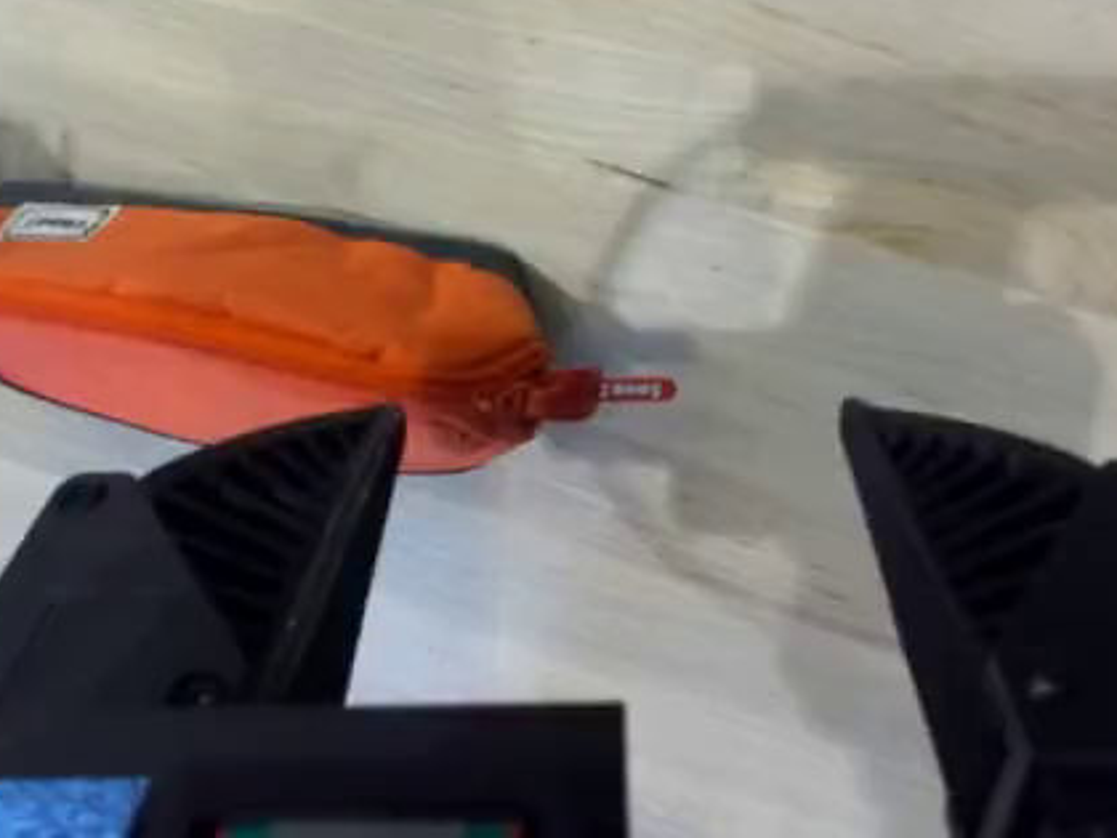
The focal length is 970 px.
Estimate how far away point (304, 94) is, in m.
0.355
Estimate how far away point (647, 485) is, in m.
0.355
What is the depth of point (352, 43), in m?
0.350
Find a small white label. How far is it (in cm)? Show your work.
Location: (46, 222)
Edge pixels: (6, 222), (107, 222)
Apparent size = 107 - 6 = 101 px
Actual size ≈ 3.5 cm
Depth = focal length × actual size / apparent size = 970 × 3.5 / 101 = 33.6 cm
